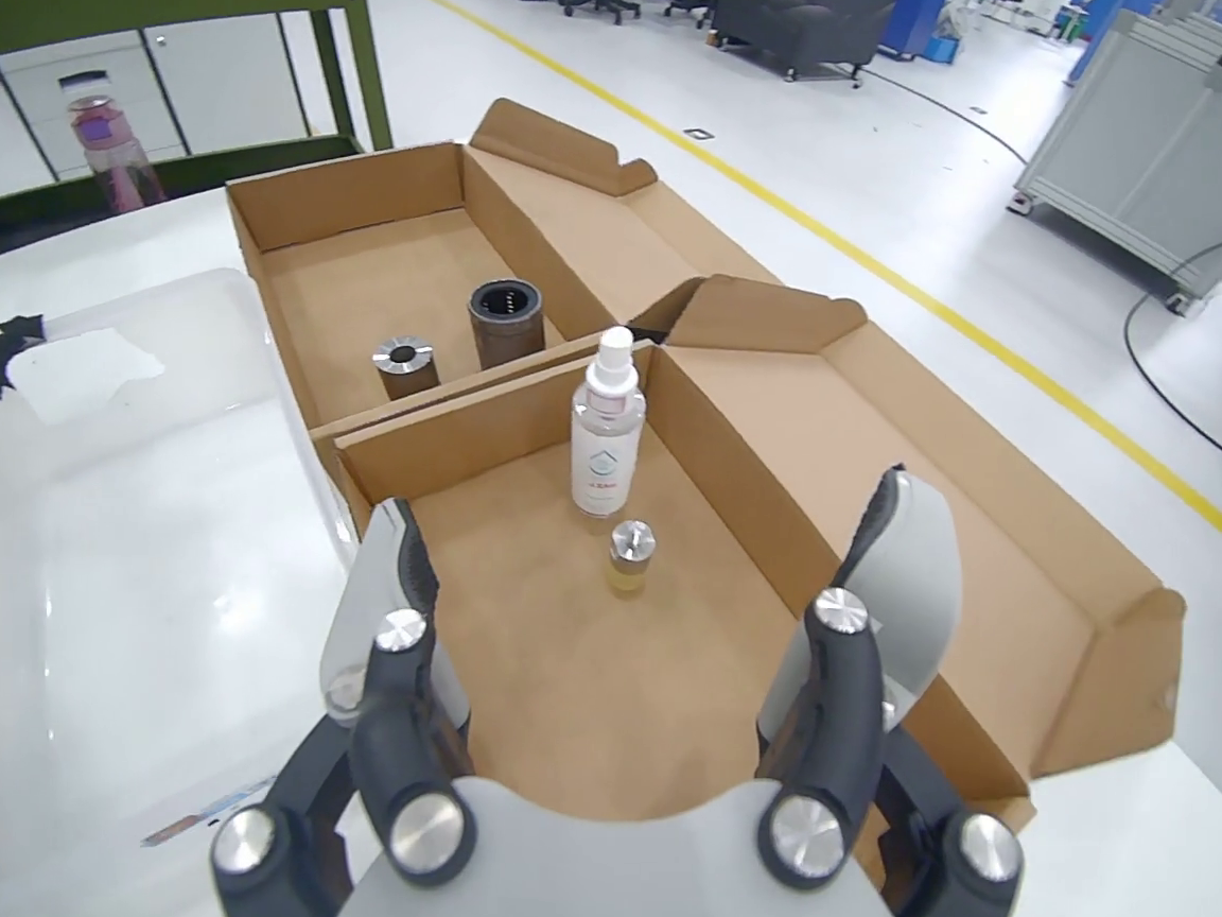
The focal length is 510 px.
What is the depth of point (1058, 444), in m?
1.379
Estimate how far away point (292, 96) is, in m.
1.524
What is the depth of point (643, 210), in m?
0.614
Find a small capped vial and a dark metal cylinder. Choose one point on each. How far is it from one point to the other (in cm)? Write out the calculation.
Small capped vial: at (630, 559), depth ≈ 28.6 cm
Dark metal cylinder: at (501, 322), depth ≈ 34.3 cm
Gap in the image plane ≈ 17.7 cm
Depth gap = 34.3 - 28.6 = 5.7 cm
Straight-line distance = √(gap in the image plane² + depth gap²) = √(17.7² + 5.7²) = 18.6 cm
